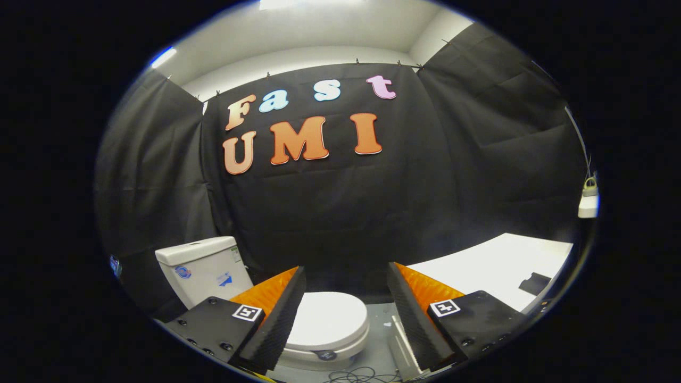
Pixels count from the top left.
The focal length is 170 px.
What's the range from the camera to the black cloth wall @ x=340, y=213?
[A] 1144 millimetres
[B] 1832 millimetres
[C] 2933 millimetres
A
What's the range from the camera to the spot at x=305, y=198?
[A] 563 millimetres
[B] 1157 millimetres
B
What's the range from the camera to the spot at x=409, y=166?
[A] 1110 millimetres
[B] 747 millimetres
A
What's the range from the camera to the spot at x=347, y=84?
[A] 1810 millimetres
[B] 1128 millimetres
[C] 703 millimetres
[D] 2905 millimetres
B
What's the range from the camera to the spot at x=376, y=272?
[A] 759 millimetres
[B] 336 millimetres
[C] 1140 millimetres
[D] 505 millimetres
C
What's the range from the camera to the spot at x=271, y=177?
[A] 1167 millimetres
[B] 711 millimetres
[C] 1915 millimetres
A
